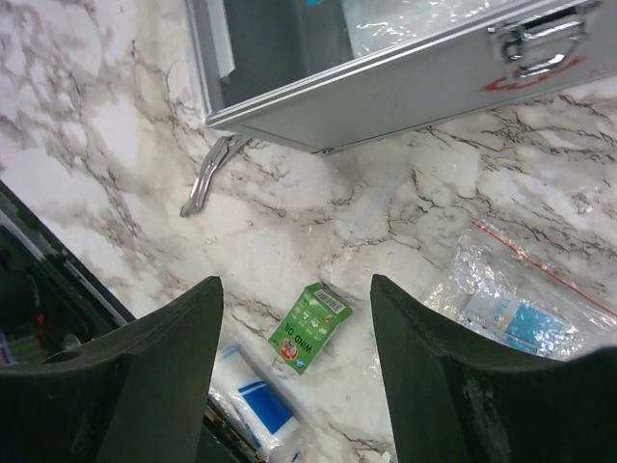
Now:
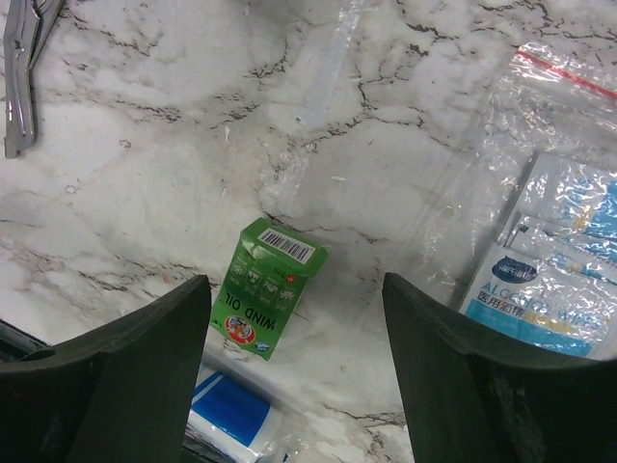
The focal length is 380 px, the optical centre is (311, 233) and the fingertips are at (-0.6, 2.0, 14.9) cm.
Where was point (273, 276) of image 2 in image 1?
[317, 317]
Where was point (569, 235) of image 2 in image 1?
[495, 330]
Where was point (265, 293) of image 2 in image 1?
[310, 327]
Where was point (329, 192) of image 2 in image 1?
[361, 276]
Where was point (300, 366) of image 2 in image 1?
[320, 389]
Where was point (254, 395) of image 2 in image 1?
[284, 405]
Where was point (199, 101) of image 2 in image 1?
[298, 210]
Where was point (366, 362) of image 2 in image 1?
[364, 396]
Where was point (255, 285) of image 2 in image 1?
[305, 321]
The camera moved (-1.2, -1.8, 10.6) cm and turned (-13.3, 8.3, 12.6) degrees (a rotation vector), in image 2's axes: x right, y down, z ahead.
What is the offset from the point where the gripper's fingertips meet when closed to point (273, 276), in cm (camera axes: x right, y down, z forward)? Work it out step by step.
In image 1: (317, 317)
Lens distortion: small
Without the rotation = (317, 317) rotated by (13.3, -8.3, -12.6) degrees = (271, 231)
Parallax in y = 231 - 276 = -45 px
Pixels from centre = 231 - 233 = -2 px
Depth = (focal length * move down - pixels from centre * move ahead) / parallax = (380 * (-1.8) - (-2) * 10.6) / (-45) = (-684 - (-21.2)) / (-45) = -662.8 / (-45) = 14.7 cm
Right of the camera = (x - centre x) * depth / focal length = (273 - 311) * 14.7 / 380 = -1.5 cm
Down from the camera = (y - centre y) * depth / focal length = (276 - 233) * 14.7 / 380 = 1.7 cm
Offset = (right, down, depth) - fingertips = (-1.5, 1.7, 14.7) - (-0.6, 2.0, 14.9) = (-0.9, -0.3, -0.2) cm
If I closed now, would that point be between the fingertips? yes
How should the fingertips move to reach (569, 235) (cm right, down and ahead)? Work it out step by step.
In image 1: (495, 330)
Lens distortion: small
Without the rotation = (495, 330) rotated by (13.3, -8.3, -12.6) degrees = (434, 204)
Parallax in x = 434 - 569 = -135 px
Pixels from centre = 434 - 311 = 123 px
Depth = (focal length * move right - pixels from centre * move ahead) / parallax = (380 * (-1.2) - 123 * 10.6) / (-135) = (-456 - 1303.8) / (-135) = -1759.8 / (-135) = 13.0 cm
Right of the camera ~ 9.0 cm
Down from the camera ~ 0.1 cm
Offset = (right, down, depth) - fingertips = (9.0, 0.1, 13.0) - (-0.6, 2.0, 14.9) = (9.6, -1.9, -1.9) cm
If I closed now, would that point be between the fingertips? no
